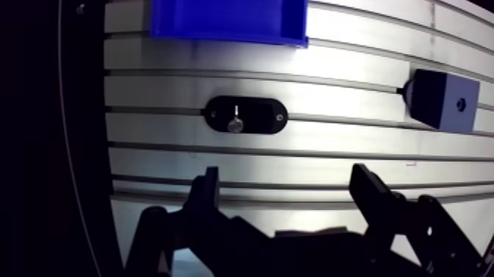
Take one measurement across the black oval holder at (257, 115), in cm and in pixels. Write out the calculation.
Physical size: about 4.5 cm
Edges: (243, 132), (245, 96)
Apparent size = sqrt((245 - 243)^2 + (132 - 96)^2) = 36 px
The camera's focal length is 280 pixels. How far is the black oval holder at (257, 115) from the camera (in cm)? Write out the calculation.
Distance from the camera = focal length * physical size / apparent size = 280 * 4.5 / 36 = 35.0 cm
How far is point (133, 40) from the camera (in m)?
0.330
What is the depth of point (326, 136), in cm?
36.9
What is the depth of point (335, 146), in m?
0.374
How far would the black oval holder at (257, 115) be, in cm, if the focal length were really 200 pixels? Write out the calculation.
Distance from the camera = focal length * physical size / apparent size = 200 * 4.5 / 36 = 25.0 cm
